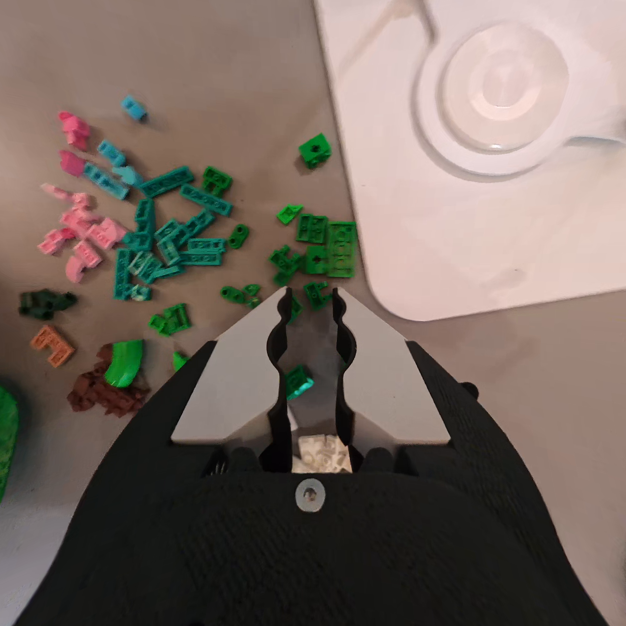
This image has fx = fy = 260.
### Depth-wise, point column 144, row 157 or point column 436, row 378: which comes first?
Point column 436, row 378.

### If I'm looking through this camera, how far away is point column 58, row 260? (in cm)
17.2 cm.

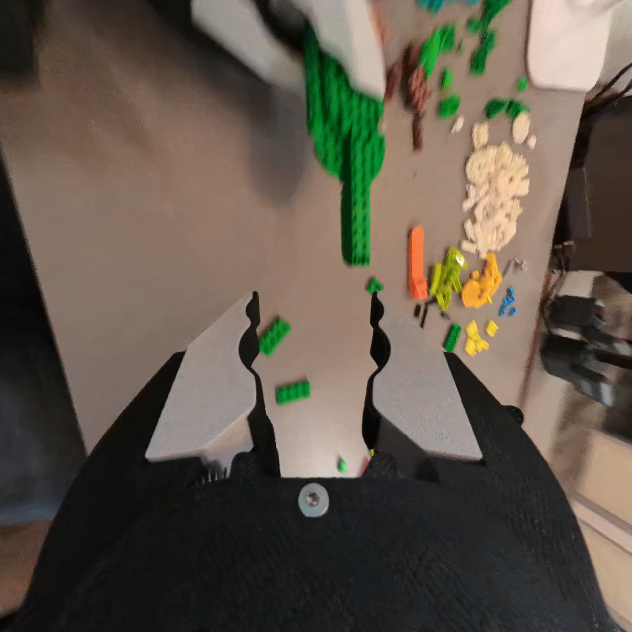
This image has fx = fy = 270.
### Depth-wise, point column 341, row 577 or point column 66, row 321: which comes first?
Point column 341, row 577.

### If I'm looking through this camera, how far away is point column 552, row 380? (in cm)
51.3 cm.

